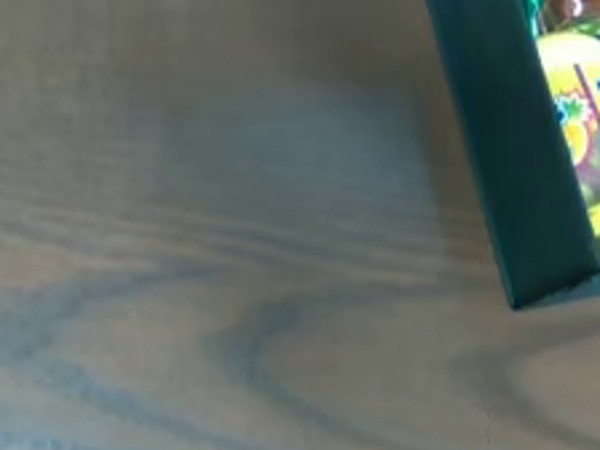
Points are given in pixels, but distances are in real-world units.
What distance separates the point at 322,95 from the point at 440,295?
0.353ft

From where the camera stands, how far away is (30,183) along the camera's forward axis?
37.8 cm

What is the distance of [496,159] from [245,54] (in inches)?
4.98

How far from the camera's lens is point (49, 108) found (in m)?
0.388

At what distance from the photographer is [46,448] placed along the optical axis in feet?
1.157

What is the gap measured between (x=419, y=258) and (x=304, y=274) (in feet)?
0.174

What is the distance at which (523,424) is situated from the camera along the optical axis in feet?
1.251

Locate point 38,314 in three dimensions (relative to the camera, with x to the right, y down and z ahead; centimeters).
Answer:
(-10.8, 3.7, 36.5)

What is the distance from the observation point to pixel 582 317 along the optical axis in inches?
15.64

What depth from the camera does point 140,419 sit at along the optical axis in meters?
0.360

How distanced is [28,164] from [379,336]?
17.0 centimetres

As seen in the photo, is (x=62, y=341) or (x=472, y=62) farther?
(x=472, y=62)

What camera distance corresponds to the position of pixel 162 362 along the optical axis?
36.7 cm

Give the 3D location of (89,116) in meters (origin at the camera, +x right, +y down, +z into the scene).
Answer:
(-0.094, -0.049, 0.389)

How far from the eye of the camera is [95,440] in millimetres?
356

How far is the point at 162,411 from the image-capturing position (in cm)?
36.2

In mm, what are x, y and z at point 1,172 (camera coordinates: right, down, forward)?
(-129, -23, 378)

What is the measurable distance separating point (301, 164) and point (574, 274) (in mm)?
133

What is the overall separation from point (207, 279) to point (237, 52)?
0.358 feet
